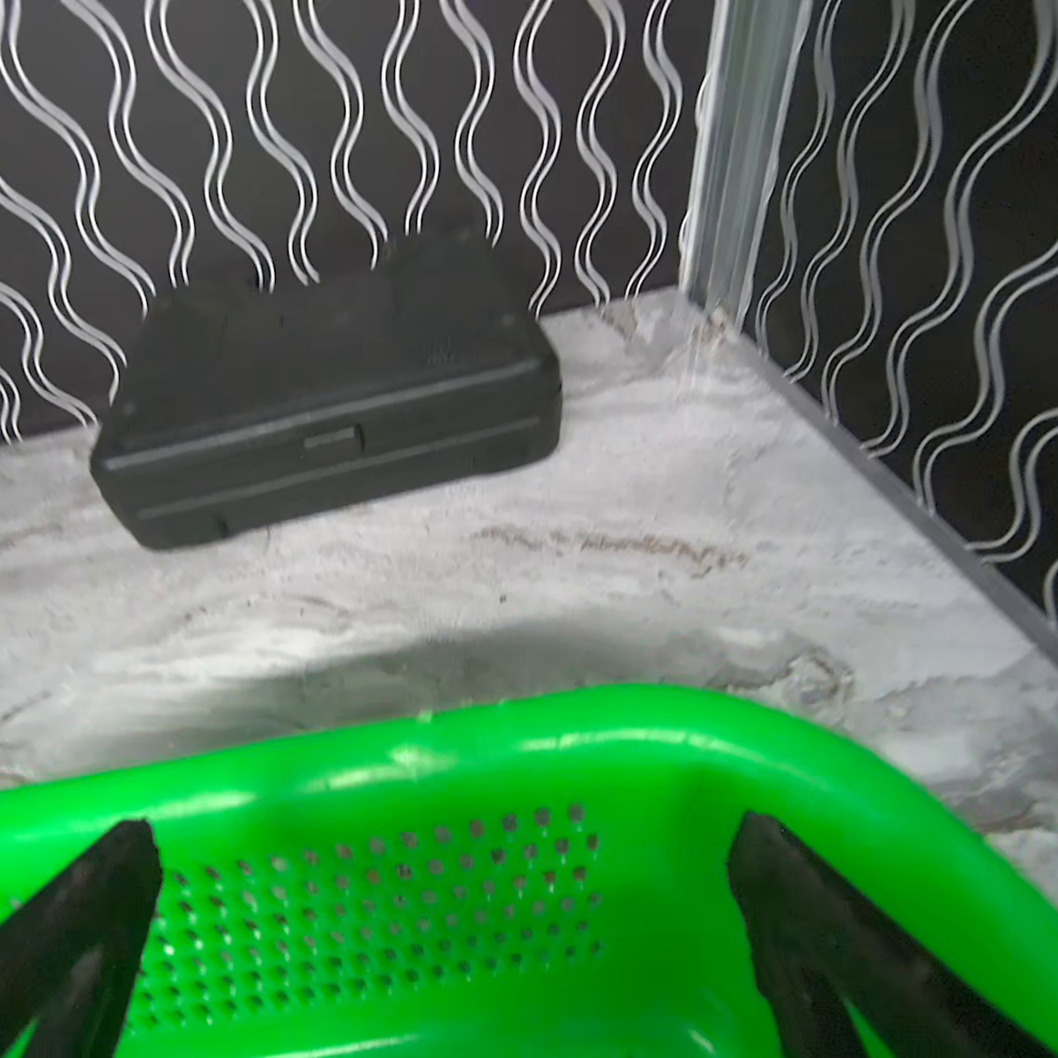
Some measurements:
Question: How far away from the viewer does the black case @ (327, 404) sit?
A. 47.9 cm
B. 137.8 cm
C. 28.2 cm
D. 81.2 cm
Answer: C.

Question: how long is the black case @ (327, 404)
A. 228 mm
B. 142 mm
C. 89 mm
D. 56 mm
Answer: A.

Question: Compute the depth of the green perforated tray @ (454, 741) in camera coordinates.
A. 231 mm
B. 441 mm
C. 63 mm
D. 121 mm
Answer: D.

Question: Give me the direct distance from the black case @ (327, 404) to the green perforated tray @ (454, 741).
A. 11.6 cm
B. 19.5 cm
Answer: B.

